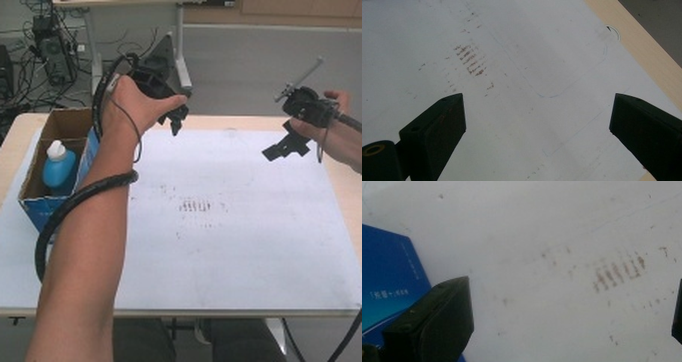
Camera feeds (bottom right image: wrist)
the depth at the spot at (617, 322) (millimetres)? Answer: 311
How far does the spot at (397, 186) lie from the point of view of this shot (millimetres)? Answer: 336
please estimate depth for the spot at (673, 270)
Report lengths in millimetres. Answer: 304
From where this photo was taken, how far away is the spot at (646, 286) (millimetres)? Answer: 307
